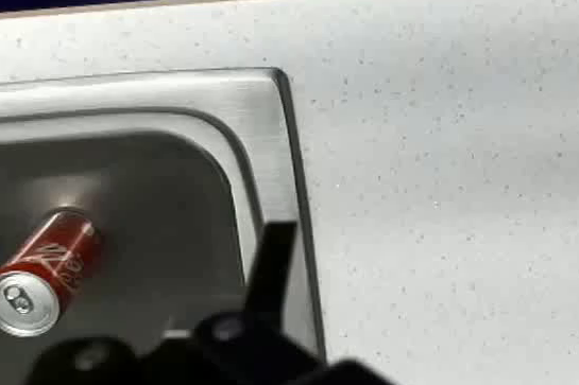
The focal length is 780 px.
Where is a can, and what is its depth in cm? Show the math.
Pixel: (37, 280)
Edge pixels: (17, 252), (73, 296)
Size in the image = √((73 − 17)² + (296 − 252)²) = 71 px
Physical size ≈ 5.2 cm
Distance = focal length × physical size / size in the image = 780 × 5.2 / 71 = 57.1 cm
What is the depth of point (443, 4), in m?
0.467
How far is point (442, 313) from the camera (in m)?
0.550
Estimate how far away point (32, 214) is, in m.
0.649
